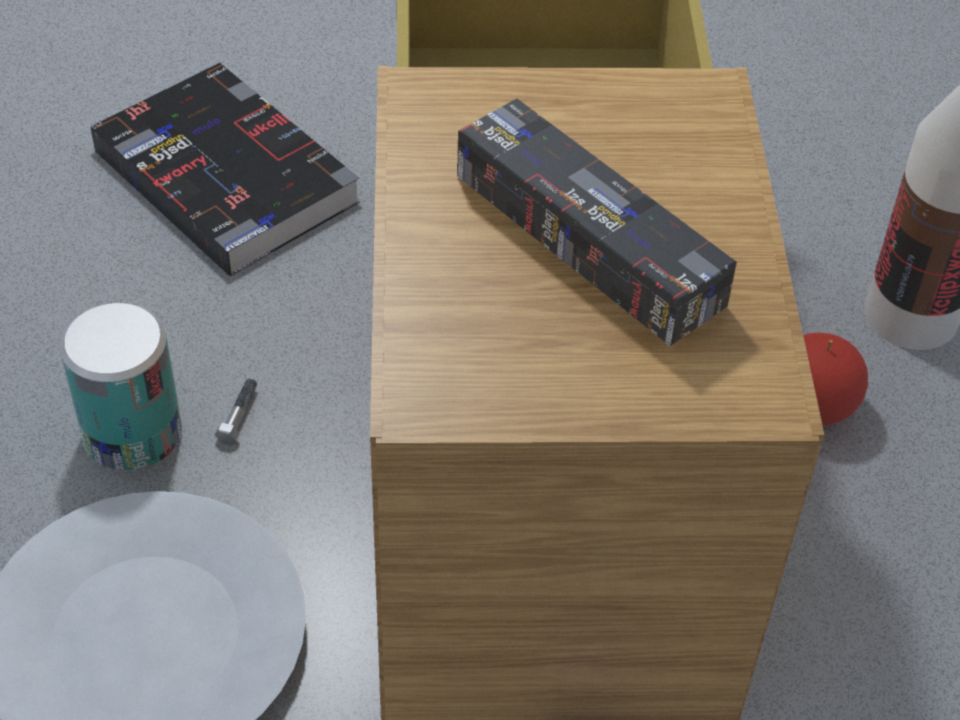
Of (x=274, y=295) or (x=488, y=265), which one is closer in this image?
(x=488, y=265)

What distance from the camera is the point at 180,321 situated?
1.31 m

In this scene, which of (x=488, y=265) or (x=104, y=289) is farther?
(x=104, y=289)

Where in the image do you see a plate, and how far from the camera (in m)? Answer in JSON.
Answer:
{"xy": [148, 614], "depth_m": 1.124}

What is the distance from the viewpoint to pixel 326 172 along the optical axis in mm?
1387

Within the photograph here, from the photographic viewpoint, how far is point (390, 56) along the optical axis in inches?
60.55

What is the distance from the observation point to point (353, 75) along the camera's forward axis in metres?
1.52

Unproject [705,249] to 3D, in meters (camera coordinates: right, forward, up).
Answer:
(0.122, 0.882, 0.060)

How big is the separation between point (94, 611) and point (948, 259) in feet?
2.22

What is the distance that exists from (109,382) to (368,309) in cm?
26.2

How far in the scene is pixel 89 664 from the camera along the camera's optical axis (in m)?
1.10

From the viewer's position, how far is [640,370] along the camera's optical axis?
2.864ft

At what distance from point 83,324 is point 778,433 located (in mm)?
538

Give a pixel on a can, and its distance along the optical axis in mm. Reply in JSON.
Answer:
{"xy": [122, 386], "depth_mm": 1134}

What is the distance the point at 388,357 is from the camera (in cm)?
87.4

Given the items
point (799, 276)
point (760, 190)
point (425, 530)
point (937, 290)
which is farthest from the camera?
point (799, 276)

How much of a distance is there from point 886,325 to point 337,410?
0.44 metres

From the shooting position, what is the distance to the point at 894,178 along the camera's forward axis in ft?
4.74

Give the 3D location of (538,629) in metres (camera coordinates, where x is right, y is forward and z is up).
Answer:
(0.035, 0.975, -0.161)
